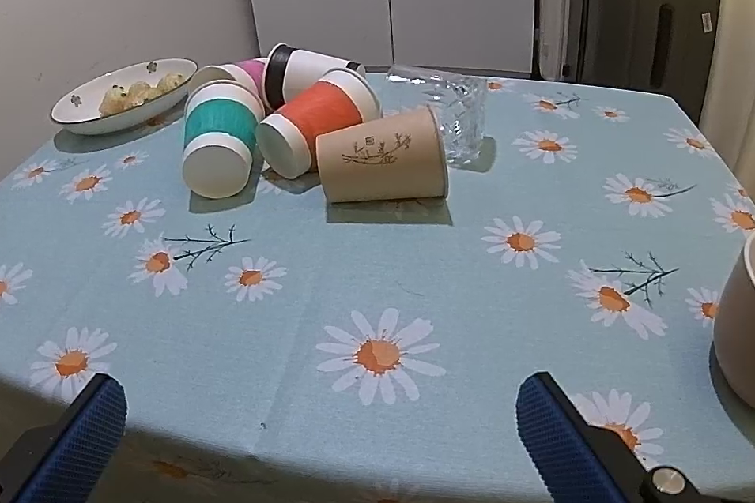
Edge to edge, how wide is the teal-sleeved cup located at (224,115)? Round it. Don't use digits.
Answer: Two inches.
